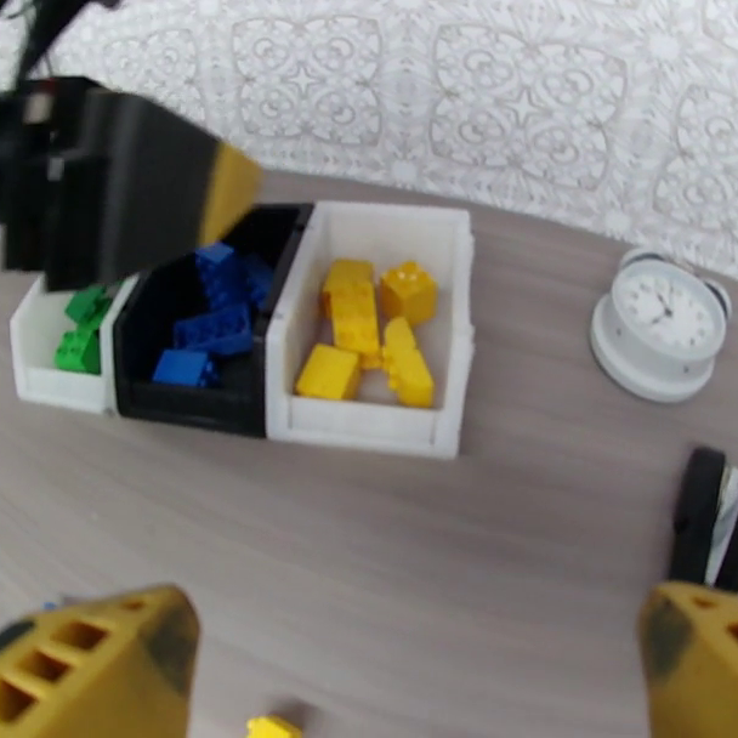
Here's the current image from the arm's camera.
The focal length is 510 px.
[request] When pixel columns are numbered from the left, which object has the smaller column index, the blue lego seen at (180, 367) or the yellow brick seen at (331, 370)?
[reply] the blue lego
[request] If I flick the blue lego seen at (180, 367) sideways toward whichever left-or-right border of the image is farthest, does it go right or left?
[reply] right
